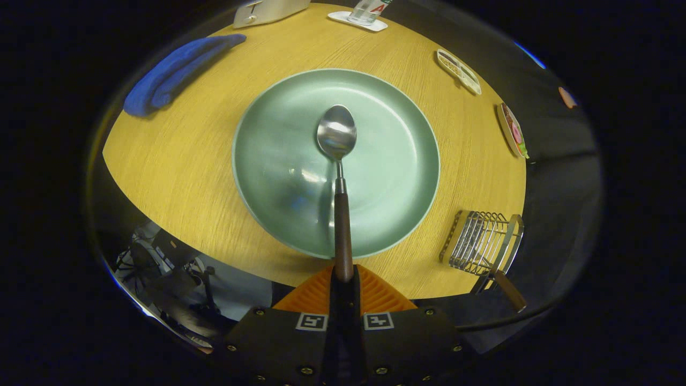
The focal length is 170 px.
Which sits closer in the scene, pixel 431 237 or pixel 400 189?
pixel 400 189

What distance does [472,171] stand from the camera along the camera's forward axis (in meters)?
0.250

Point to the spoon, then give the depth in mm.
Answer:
(337,134), 154 mm

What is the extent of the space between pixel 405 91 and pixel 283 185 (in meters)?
0.231

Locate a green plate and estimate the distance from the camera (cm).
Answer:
[397, 182], 18.1 cm

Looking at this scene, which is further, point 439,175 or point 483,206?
point 483,206

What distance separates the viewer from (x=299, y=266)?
0.157m

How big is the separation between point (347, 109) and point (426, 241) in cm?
21.1

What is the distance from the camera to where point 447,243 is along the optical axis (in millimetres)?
221

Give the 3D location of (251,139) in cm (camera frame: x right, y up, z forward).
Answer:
(-8.3, 5.6, 12.4)

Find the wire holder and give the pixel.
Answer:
(479, 244)

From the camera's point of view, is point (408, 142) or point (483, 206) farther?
point (483, 206)

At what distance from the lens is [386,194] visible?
7.03 inches

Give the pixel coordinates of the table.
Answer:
[177, 177]

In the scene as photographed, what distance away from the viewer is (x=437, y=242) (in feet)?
0.716

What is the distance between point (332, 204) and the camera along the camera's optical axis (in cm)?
16.0

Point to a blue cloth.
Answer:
[172,72]

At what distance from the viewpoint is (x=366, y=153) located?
17.0 cm

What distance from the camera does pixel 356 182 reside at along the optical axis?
0.167 meters

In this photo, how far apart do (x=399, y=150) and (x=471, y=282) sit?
379mm

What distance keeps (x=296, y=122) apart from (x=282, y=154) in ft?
0.127

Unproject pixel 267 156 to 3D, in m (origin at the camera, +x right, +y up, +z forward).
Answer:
(-0.071, 0.039, 0.137)
